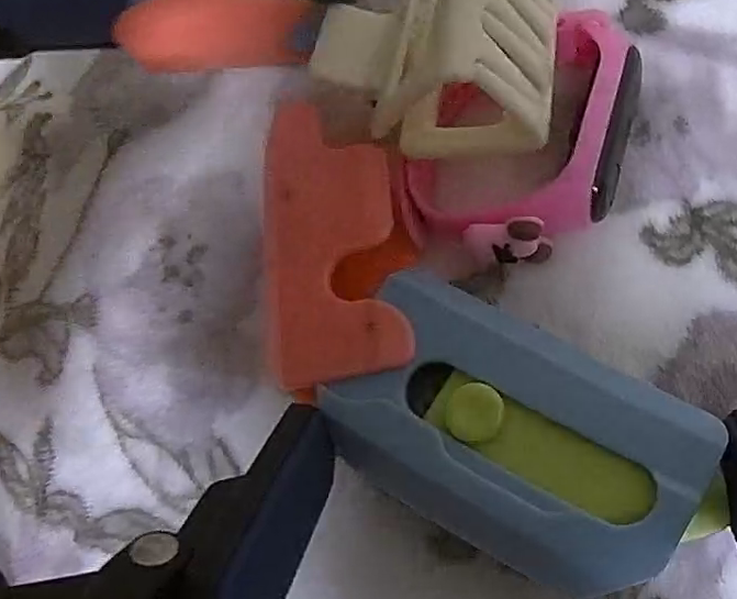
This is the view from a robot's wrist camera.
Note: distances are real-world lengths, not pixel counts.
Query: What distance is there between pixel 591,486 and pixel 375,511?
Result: 2.1 inches
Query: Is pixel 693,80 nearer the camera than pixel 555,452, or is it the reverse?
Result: pixel 555,452
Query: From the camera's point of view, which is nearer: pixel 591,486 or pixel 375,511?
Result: pixel 591,486
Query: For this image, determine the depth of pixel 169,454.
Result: 6.4 inches
